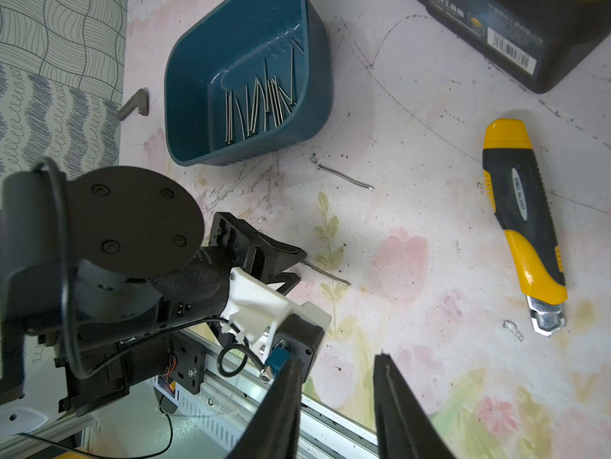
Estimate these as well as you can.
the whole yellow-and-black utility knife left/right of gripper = Right
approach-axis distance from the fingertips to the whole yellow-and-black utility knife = 110 mm
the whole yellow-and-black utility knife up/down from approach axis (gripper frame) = 3 mm up
